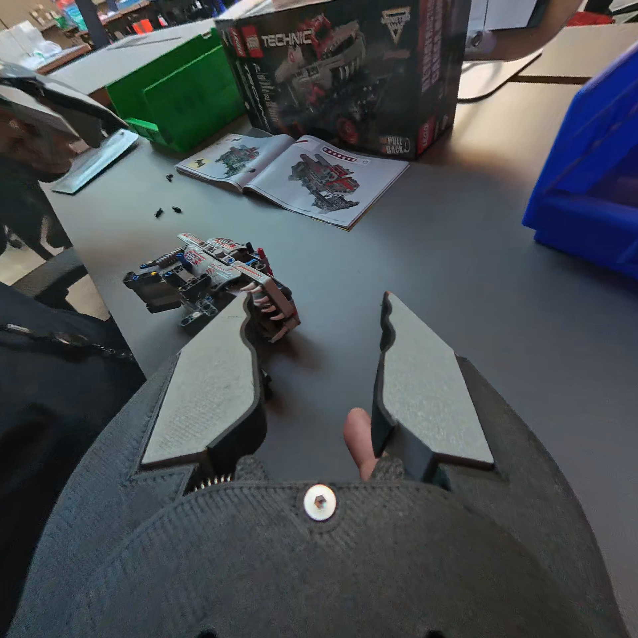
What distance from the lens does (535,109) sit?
0.319m

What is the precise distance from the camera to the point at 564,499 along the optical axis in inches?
2.13

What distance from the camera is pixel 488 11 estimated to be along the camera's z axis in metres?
0.280

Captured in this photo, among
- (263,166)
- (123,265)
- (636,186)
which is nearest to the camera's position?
(636,186)

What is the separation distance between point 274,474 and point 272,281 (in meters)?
0.129

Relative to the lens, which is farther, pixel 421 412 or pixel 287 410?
pixel 287 410

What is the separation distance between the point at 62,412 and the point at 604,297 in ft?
1.465

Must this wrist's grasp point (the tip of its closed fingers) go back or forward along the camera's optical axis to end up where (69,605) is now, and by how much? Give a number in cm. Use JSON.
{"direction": "back", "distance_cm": 11.2}

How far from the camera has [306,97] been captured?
1.172ft

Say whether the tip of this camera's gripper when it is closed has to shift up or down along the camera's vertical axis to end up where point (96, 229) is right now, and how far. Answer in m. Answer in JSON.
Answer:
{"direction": "up", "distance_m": 0.134}

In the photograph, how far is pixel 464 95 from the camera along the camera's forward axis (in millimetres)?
369

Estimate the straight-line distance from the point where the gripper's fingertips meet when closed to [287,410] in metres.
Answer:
0.097

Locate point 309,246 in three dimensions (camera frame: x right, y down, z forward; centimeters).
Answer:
(-1.1, -7.9, 29.1)

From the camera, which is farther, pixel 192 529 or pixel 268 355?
pixel 268 355

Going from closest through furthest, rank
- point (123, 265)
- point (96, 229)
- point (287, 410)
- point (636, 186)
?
point (287, 410) → point (636, 186) → point (123, 265) → point (96, 229)

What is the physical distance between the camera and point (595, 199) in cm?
16.9

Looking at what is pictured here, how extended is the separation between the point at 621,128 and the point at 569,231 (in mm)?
110

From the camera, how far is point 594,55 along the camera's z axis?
1.145 feet

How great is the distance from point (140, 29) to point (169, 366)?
19.653ft

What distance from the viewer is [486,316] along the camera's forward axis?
0.200 m

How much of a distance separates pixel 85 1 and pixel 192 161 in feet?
11.267

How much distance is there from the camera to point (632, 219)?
15.5cm

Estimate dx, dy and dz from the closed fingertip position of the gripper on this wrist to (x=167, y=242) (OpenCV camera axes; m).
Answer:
(-0.207, -0.091, 0.214)

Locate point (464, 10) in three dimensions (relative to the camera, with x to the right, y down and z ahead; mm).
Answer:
(140, -297, 258)

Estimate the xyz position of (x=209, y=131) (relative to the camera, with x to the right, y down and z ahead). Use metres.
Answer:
(-0.217, -0.370, 0.529)

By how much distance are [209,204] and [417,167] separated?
28.7cm

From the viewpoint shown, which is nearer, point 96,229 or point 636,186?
point 636,186
